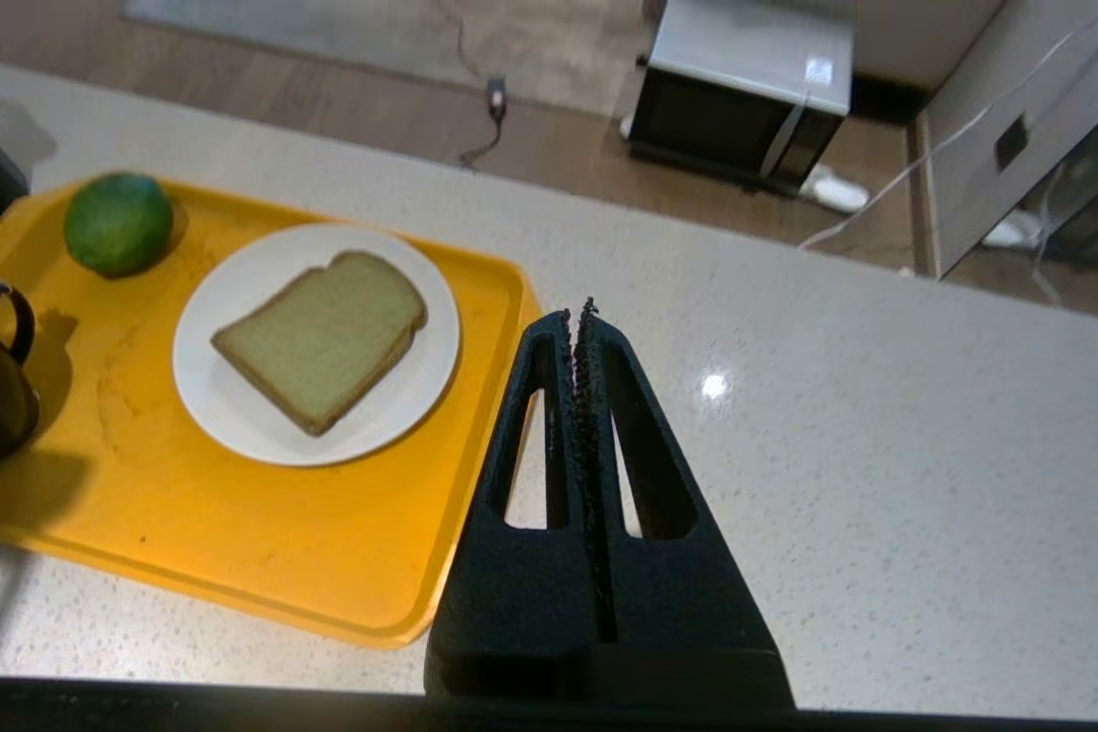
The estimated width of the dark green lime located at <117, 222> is 0.081 m.
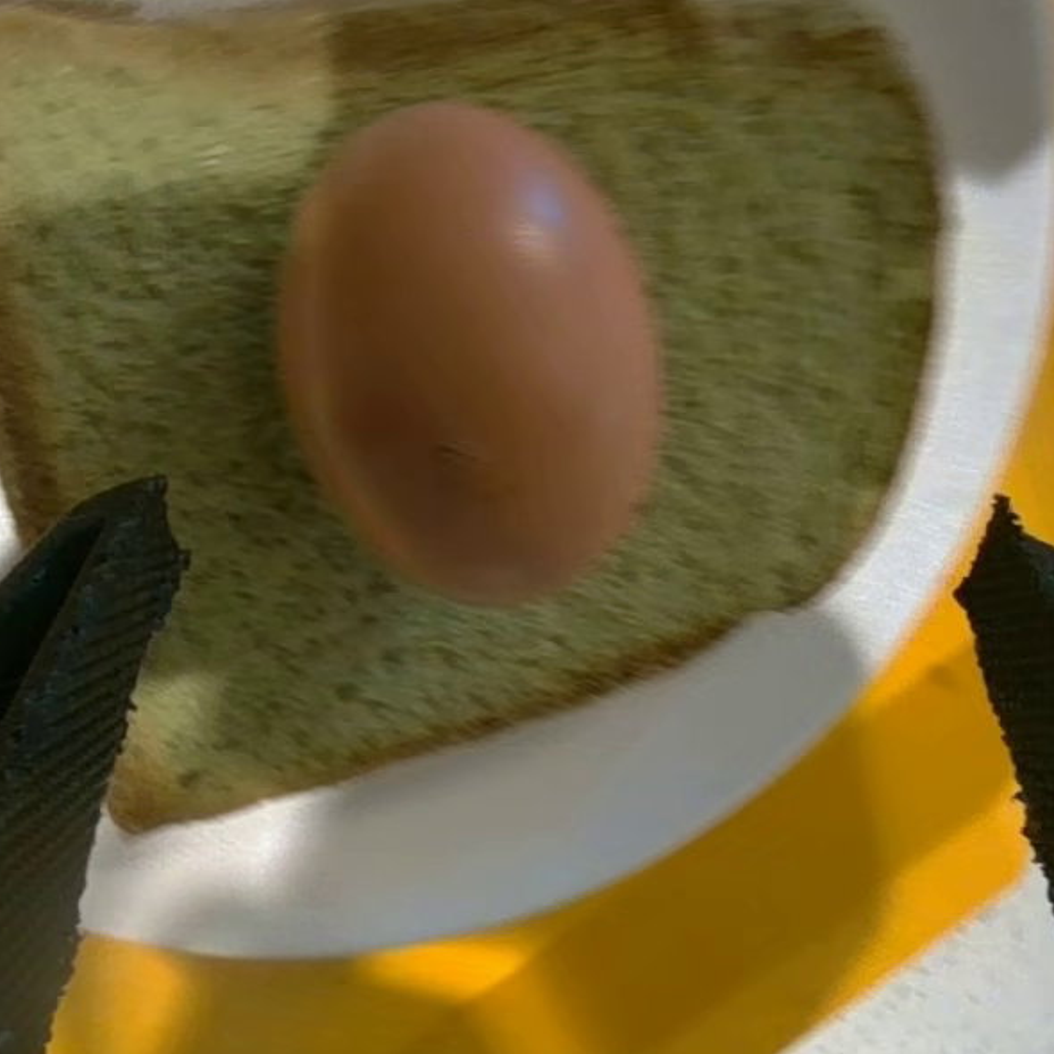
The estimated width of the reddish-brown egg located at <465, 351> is 0.044 m.
